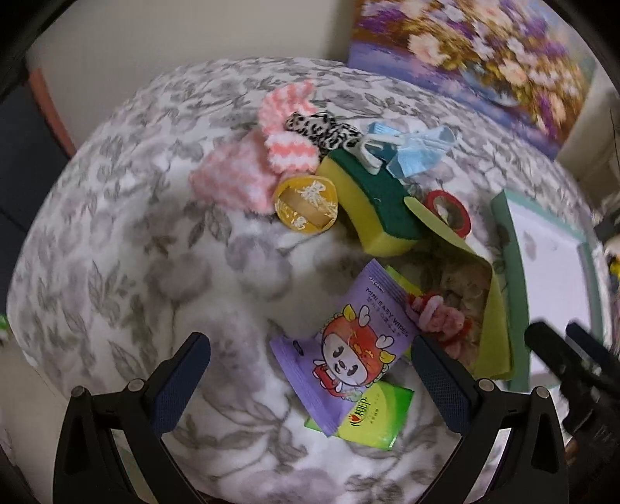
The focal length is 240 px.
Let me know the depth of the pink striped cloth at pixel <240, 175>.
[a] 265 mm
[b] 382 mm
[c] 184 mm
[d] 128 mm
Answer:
[c] 184 mm
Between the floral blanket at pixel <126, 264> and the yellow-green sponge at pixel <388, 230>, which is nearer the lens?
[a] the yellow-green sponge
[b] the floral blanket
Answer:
[a] the yellow-green sponge
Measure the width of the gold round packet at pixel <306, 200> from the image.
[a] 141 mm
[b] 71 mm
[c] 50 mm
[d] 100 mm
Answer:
[c] 50 mm
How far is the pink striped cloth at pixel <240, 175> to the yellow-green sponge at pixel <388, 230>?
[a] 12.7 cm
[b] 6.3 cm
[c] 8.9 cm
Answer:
[a] 12.7 cm
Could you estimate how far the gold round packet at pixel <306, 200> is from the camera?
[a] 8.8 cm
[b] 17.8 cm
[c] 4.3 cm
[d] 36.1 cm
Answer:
[b] 17.8 cm
